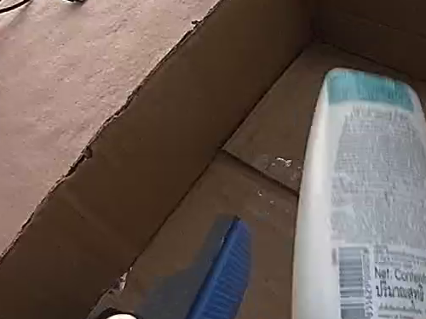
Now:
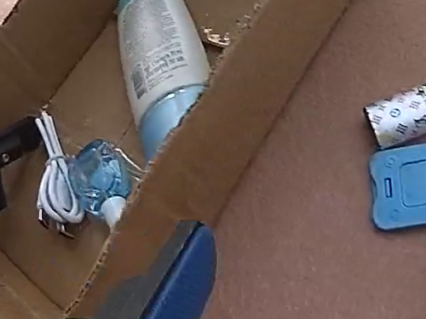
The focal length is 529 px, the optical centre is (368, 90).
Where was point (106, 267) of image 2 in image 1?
out of view
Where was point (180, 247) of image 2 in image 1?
on the gripper
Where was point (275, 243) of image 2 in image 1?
out of view
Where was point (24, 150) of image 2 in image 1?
out of view
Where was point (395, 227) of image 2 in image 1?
out of view
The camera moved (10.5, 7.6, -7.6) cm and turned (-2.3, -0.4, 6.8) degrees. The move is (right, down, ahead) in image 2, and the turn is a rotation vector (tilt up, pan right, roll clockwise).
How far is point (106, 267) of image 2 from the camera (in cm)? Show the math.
Same point in image 1: out of view, so can't triangulate
Estimated depth ≈ 15.6 cm
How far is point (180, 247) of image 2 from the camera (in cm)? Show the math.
Same point in image 1: it moves with the camera, so can't triangulate
Estimated depth ≈ 9.8 cm
